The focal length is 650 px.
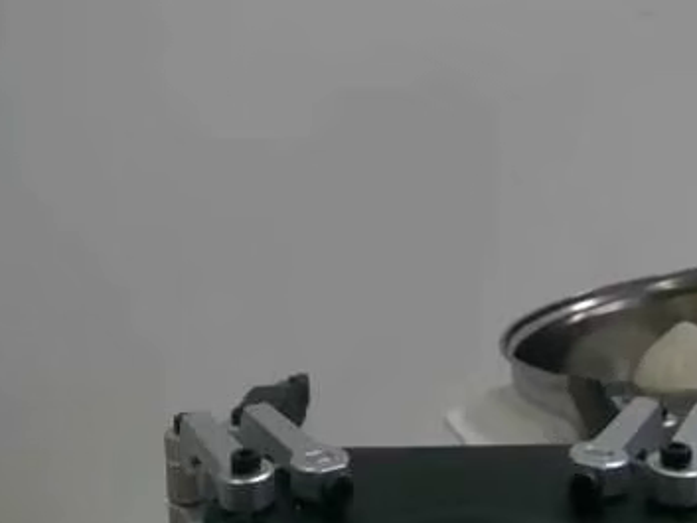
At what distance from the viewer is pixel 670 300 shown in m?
0.463

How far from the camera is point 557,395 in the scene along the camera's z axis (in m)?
0.293

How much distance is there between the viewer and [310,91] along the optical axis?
628 millimetres

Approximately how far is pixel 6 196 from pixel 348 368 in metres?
0.354

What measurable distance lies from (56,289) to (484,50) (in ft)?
1.544

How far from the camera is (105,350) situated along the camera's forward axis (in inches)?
24.94

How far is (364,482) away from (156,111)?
52.6cm

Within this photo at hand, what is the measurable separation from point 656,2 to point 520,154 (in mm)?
220

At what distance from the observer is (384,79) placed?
632 mm

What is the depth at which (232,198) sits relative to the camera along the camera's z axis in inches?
24.81

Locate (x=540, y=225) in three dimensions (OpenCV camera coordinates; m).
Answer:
(0.198, -0.036, 0.653)

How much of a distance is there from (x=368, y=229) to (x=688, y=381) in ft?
1.113

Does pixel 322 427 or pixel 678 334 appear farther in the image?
pixel 322 427

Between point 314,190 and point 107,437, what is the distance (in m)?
0.304

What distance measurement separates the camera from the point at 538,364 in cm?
40.6

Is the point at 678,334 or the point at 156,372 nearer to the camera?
the point at 678,334

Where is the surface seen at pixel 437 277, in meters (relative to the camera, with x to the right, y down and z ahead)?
(0.091, 0.016, 0.650)

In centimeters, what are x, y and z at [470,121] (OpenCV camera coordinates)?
(12.4, -14.1, 64.0)

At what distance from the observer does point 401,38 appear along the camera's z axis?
0.629 meters

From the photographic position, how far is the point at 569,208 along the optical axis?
2.145ft
